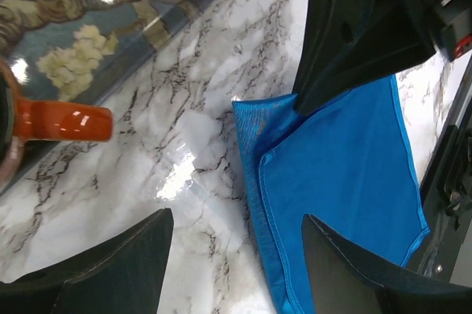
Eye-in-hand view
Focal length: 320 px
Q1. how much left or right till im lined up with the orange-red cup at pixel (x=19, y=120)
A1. left 0.069 m

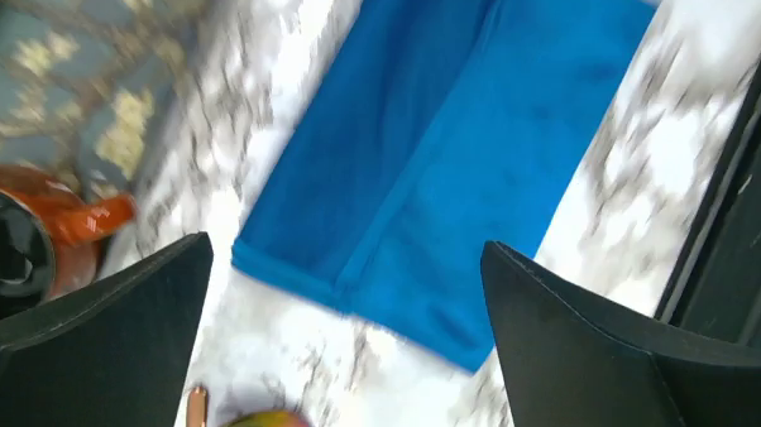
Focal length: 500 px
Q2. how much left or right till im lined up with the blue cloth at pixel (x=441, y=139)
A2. right 0.052 m

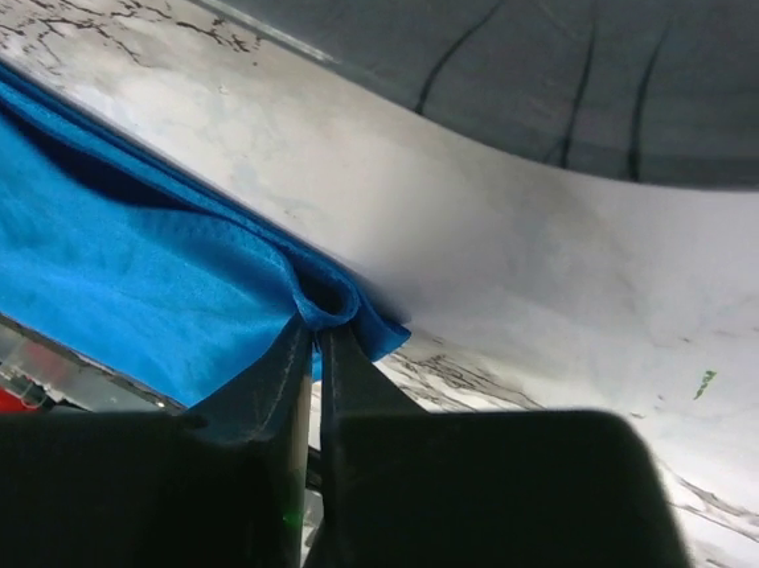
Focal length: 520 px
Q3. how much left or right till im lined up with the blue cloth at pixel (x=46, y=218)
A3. left 0.094 m

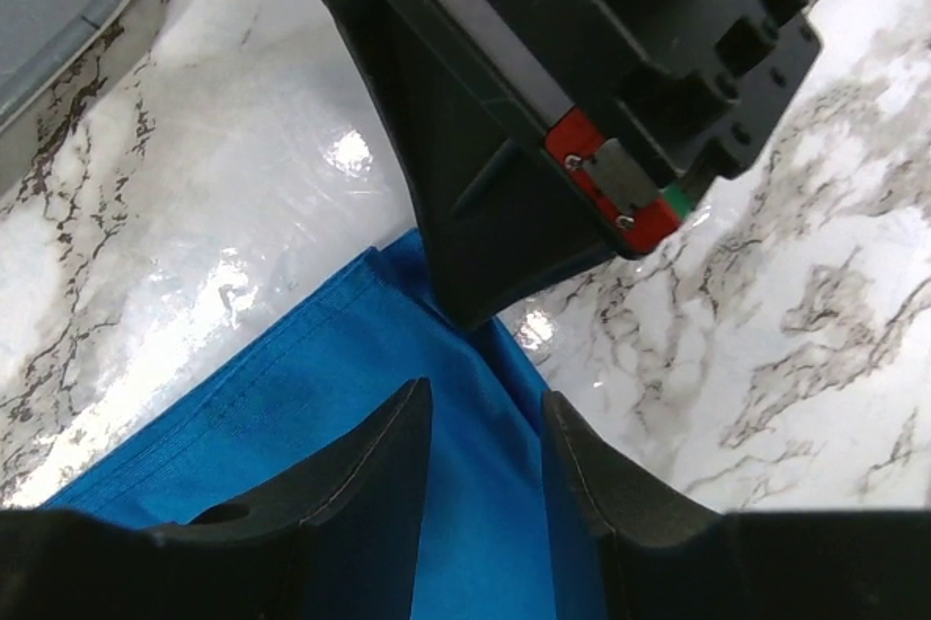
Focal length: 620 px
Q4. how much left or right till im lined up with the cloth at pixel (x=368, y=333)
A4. left 0.030 m

